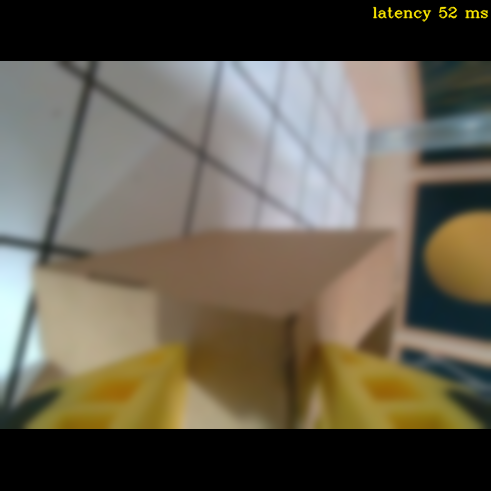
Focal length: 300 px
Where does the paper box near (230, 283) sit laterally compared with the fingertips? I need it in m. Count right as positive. -0.007
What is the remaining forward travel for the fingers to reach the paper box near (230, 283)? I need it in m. 0.025
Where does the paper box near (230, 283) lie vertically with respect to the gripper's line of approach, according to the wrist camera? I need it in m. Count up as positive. 0.010
